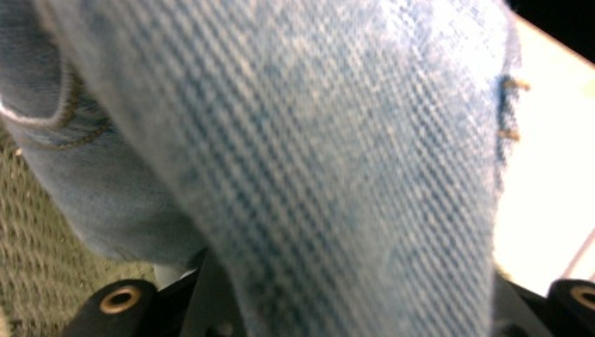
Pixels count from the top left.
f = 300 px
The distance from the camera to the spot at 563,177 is 382 mm.
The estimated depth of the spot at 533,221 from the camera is 351 mm.
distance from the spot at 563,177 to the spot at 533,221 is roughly 85 mm
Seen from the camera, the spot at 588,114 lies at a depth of 431 mm.
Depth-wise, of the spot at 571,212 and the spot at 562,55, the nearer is the spot at 571,212.
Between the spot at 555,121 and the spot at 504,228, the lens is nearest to the spot at 504,228.
